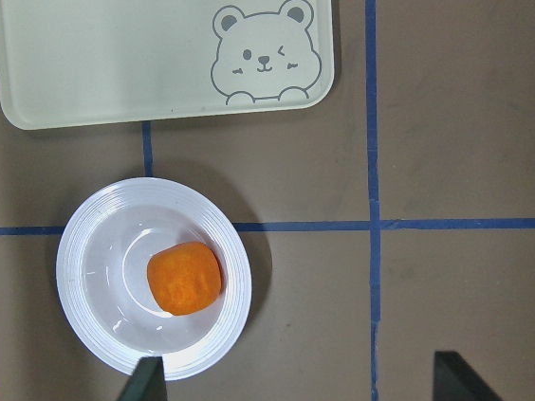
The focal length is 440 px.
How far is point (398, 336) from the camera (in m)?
0.46
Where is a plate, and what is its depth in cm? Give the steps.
Position in the image: (136, 218)
Edge pixels: (57, 263), (250, 291)
Span in pixels = √((250 - 57)² + (291 - 263)²) = 195 px
Physical span ≈ 21.9 cm
Depth = focal length · physical span / span in pixels = 440 · 21.9 / 195 = 49.4 cm
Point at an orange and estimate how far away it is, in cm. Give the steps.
Position in the image: (184, 278)
Edge pixels: (151, 290), (218, 267)
Span in pixels = √((218 - 151)² + (290 - 267)²) = 71 px
Physical span ≈ 7.0 cm
Depth = focal length · physical span / span in pixels = 440 · 7.0 / 71 = 43.4 cm
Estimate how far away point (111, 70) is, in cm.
48.7
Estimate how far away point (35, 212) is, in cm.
52.9
